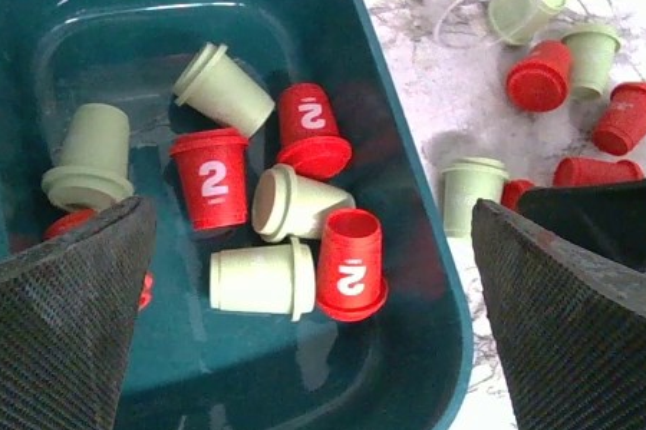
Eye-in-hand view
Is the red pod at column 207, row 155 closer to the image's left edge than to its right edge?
yes

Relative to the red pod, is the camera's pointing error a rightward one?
yes

